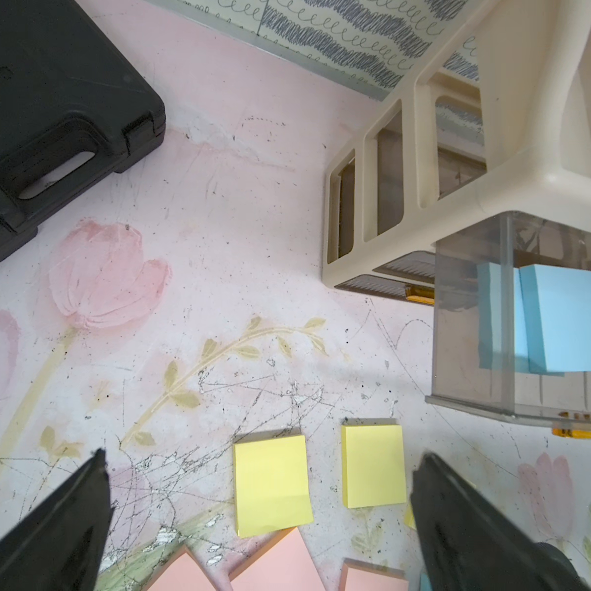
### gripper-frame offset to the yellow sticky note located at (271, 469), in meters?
0.008 to the right; 0.216 down; 0.159 forward

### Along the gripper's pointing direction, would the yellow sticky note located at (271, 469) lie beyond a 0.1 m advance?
yes

